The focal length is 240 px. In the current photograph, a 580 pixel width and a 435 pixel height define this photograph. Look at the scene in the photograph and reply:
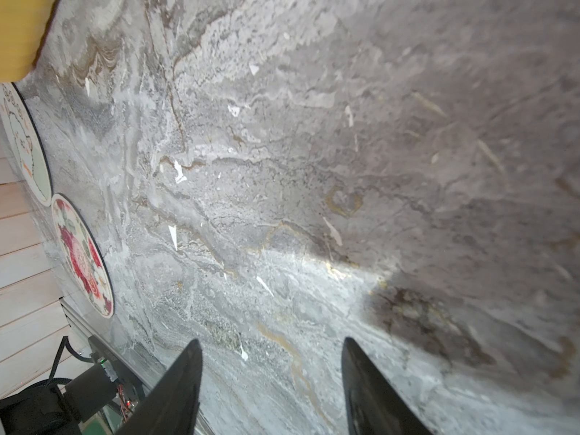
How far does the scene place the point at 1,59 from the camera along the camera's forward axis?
0.19 meters

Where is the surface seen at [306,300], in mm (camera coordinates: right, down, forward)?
(8, 39, 123)

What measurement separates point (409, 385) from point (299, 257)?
67mm

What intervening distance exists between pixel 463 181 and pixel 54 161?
40.5cm

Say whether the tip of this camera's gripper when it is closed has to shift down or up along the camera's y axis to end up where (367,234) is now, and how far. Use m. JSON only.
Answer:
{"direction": "up", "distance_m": 0.044}

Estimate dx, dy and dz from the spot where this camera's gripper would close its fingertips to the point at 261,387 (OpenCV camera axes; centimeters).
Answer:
(-1.5, 6.2, 7.6)

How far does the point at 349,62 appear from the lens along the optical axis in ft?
0.26

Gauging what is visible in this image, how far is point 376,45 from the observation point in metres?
0.07

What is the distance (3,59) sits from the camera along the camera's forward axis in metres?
0.19

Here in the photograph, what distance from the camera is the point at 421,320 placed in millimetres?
94

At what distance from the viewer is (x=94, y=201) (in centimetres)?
24.5

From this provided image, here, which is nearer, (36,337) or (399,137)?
(399,137)

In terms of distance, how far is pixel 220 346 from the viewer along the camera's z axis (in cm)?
18.7

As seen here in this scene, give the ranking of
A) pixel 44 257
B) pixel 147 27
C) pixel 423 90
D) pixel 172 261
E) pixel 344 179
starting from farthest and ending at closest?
pixel 44 257
pixel 172 261
pixel 147 27
pixel 344 179
pixel 423 90

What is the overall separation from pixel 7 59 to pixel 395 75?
307 mm

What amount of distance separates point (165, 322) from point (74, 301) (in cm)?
39.3

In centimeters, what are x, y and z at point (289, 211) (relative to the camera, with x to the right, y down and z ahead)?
(-0.1, -0.3, 11.2)

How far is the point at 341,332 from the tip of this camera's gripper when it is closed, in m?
0.04

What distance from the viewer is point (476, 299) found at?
0.08 m

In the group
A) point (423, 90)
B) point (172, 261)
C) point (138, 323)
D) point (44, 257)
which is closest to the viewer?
point (423, 90)

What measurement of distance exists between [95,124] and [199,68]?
143 millimetres

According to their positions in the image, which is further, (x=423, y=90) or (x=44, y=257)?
(x=44, y=257)

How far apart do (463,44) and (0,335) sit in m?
0.83

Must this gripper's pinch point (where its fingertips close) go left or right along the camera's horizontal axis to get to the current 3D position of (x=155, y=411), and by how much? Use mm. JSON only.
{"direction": "left", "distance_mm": 30}

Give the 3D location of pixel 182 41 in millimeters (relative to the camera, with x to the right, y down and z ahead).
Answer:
(-53, -81, 116)

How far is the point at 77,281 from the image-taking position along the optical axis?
395 mm

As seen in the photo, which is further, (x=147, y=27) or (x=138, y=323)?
(x=138, y=323)
